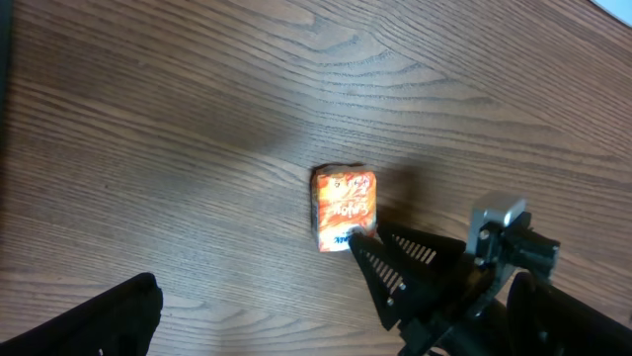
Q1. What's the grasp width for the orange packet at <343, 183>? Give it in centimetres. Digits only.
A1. 5.7

